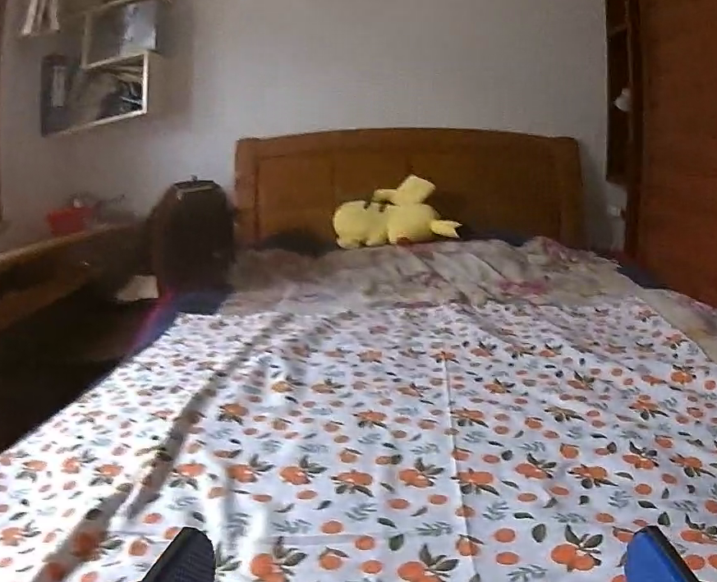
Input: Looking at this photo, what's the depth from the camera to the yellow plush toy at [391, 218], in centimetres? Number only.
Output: 191.8
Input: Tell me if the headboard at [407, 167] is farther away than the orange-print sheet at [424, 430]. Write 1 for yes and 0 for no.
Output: 1
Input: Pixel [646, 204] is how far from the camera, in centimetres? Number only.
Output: 167.3
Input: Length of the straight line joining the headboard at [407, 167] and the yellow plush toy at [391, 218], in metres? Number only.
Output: 0.308
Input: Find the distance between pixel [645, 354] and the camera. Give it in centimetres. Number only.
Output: 86.7
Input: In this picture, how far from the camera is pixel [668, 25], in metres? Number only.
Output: 1.382
